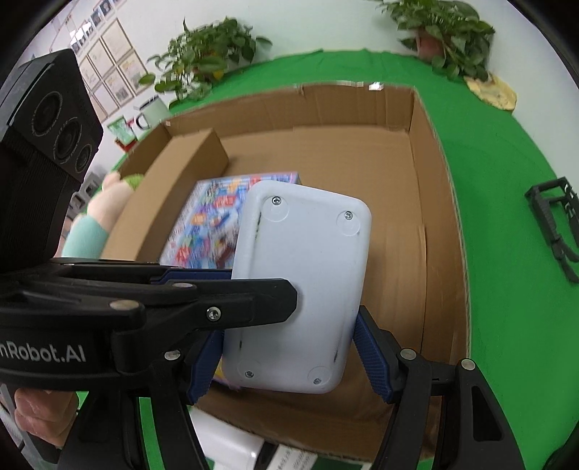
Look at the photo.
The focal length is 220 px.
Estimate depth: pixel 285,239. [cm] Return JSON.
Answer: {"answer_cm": 10.1}
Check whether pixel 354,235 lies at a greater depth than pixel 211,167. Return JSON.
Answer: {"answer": false}
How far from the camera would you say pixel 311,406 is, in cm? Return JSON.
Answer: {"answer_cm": 13.7}
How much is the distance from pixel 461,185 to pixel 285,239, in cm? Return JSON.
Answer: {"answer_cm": 24.7}
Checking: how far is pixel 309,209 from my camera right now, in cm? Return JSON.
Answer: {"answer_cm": 10.3}
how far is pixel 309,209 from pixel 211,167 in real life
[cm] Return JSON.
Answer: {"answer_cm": 21.2}
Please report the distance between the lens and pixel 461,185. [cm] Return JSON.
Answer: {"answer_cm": 20.6}
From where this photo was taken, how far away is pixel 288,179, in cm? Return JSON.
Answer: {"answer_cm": 19.7}
